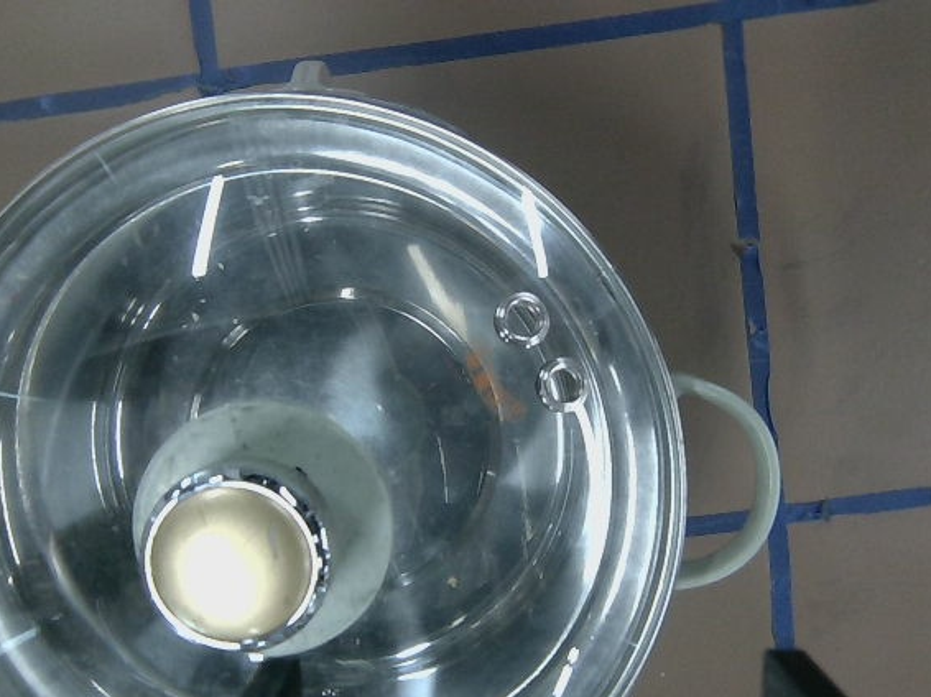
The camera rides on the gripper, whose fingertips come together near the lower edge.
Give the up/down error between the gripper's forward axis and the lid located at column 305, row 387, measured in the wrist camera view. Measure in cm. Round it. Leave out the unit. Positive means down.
-5
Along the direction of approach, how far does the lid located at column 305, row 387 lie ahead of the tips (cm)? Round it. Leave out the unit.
16
